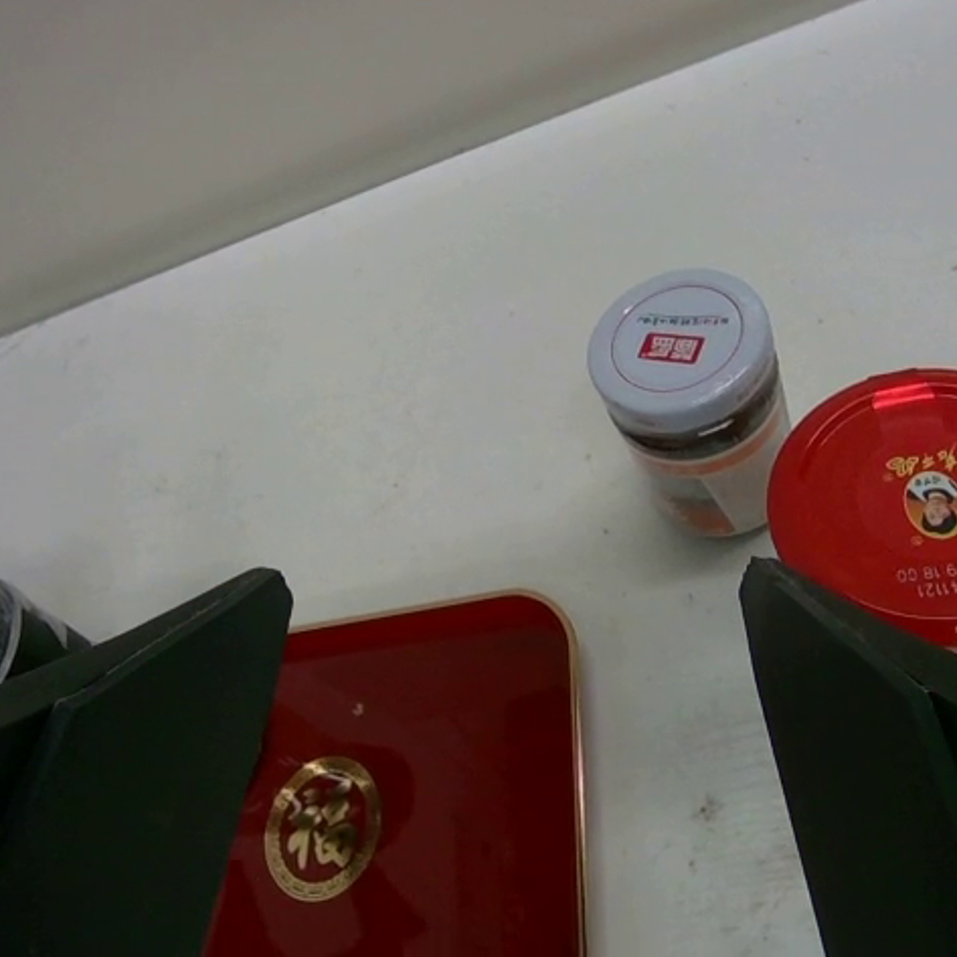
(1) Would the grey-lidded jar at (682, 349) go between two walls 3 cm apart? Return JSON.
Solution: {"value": false}
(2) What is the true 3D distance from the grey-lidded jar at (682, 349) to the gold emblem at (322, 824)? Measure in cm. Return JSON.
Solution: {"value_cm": 23.9}
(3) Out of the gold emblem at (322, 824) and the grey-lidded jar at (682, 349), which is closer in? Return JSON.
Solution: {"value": "grey-lidded jar"}
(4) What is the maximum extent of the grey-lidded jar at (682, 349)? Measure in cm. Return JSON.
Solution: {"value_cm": 10.4}
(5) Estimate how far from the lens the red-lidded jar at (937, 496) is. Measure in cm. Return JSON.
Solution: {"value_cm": 16.6}
